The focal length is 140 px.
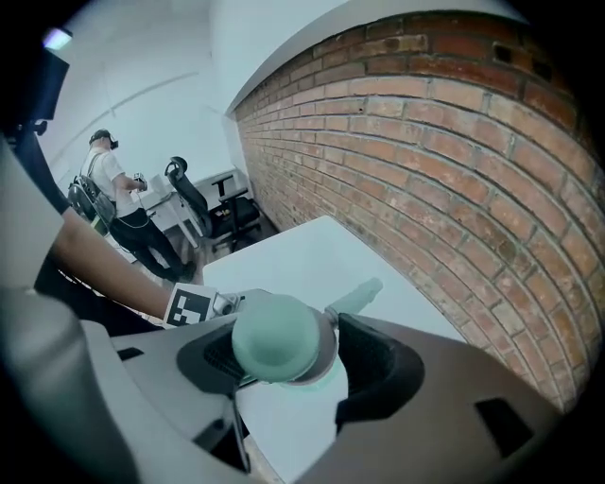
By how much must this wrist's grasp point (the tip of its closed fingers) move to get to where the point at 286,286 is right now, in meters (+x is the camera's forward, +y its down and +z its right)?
(0.319, 0.073, -0.031)

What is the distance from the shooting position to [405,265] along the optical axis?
395 millimetres

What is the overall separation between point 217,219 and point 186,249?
89.2 cm

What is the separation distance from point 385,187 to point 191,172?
2256 mm

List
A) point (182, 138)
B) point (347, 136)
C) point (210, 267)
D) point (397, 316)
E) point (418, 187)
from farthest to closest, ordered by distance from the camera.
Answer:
1. point (182, 138)
2. point (210, 267)
3. point (347, 136)
4. point (397, 316)
5. point (418, 187)

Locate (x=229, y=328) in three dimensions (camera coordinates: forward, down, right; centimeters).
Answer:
(7.8, 5.3, -4.5)

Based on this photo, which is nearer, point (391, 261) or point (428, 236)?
point (428, 236)

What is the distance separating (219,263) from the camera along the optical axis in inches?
19.75

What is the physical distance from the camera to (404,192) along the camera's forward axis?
316 mm

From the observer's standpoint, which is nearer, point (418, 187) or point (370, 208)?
point (418, 187)

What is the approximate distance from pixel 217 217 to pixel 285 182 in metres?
0.802

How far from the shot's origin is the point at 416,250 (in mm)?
343

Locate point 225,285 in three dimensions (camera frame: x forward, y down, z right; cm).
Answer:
(43.6, 13.1, -24.6)

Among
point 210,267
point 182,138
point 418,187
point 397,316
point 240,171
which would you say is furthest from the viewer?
point 240,171

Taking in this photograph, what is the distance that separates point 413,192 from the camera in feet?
0.962

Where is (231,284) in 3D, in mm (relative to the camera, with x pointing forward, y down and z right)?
(438, 127, -226)

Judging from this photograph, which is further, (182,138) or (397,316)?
(182,138)

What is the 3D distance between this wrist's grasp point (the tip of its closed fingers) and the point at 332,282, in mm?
343

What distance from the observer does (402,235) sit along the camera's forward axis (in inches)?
14.64

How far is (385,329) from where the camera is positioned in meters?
0.071

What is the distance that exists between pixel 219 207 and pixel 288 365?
1.684 meters

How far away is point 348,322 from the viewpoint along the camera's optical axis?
0.091m

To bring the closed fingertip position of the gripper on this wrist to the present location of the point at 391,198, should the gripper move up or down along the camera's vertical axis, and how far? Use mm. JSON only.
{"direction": "up", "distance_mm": 190}

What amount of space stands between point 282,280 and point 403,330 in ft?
1.303

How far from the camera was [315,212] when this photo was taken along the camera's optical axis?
30.23 inches

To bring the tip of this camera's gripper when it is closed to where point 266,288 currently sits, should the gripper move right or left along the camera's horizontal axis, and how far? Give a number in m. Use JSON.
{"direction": "left", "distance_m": 0.095}

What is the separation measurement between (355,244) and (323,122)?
1.586 feet
